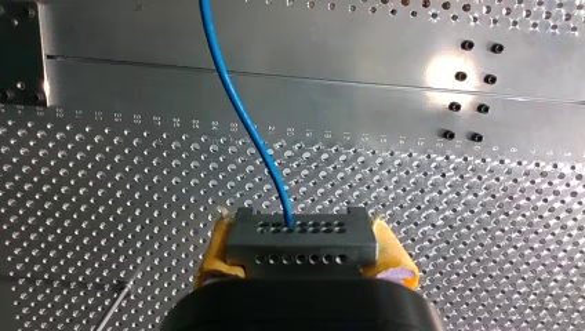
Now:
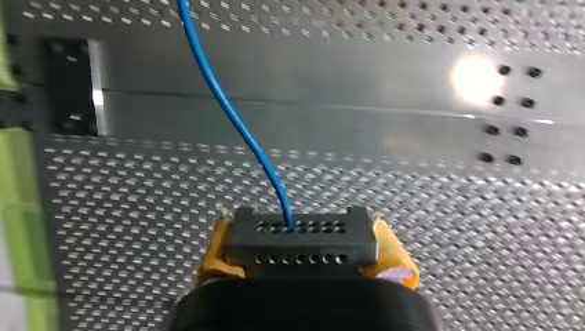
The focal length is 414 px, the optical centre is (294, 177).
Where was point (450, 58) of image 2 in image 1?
[414, 32]
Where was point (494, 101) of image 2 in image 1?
[457, 76]
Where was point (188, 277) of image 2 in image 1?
[140, 259]
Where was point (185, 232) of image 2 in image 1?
[138, 210]
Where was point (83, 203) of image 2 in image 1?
[26, 179]
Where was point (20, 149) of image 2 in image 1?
out of view
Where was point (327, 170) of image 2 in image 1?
[286, 145]
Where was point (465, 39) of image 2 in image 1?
[429, 12]
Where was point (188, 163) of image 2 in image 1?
[142, 136]
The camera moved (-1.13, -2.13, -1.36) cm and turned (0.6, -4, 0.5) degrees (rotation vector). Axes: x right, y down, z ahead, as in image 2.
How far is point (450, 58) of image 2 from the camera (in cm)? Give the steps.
Match in image 1: (414, 32)
Lens distortion: small
With the camera's turn undone = (414, 32) rotated by (-0.6, 4, -0.5) degrees = (444, 32)
Shift in y = 32 - 58 = -26 px
Pixels from centre = 32 - 177 = -145 px
Depth = (focal length · move down - pixels from centre · move ahead) / shift = (414 · (-2.13) - (-145) · (-1.36)) / (-26) = (-881.82 - 197.2) / (-26) = -1079.02 / (-26) = 41.5 cm
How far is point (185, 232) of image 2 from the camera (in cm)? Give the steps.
Match in image 1: (138, 210)
Lens distortion: small
With the camera's turn undone = (138, 210) rotated by (-0.6, 4, -0.5) degrees = (170, 215)
Shift in y = 215 - 232 = -17 px
Pixels from centre = 215 - 177 = 38 px
Depth = (focal length · move down - pixels from centre · move ahead) / shift = (414 · (-2.13) - 38 · (-1.36)) / (-17) = (-881.82 - (-51.68)) / (-17) = -830.14 / (-17) = 48.8 cm
